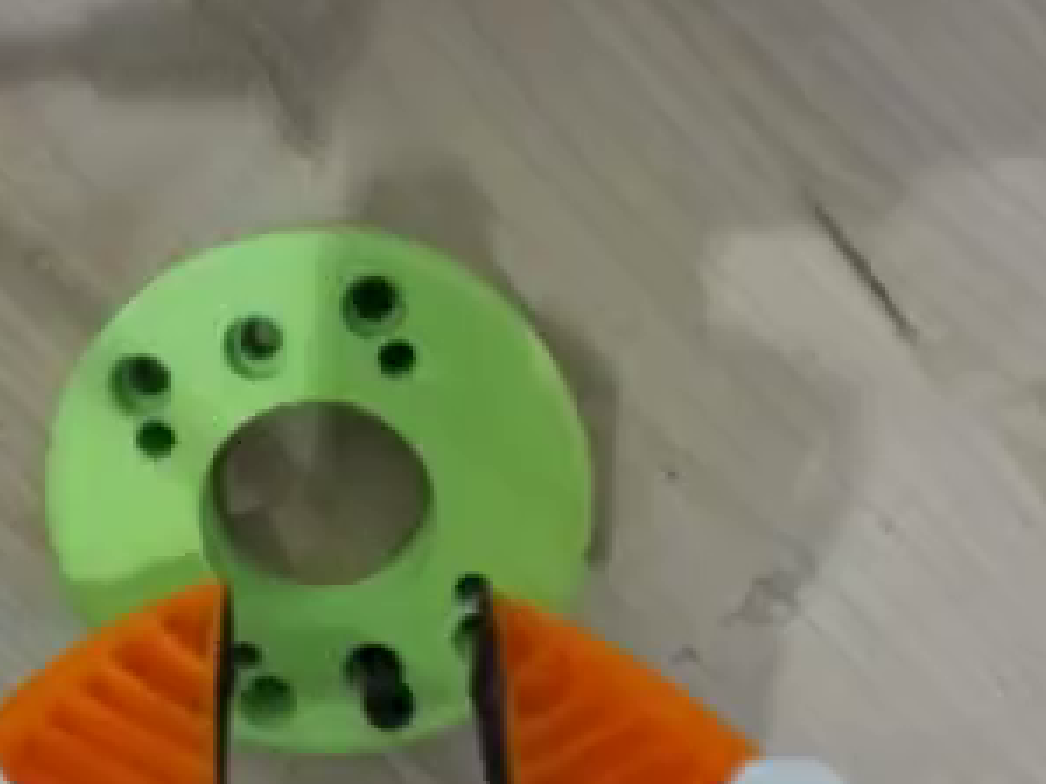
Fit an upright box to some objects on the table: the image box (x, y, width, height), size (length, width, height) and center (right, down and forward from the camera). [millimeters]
- green plastic ring: [45, 231, 546, 521], [83, 81, 22], [-33, 14, 212] mm

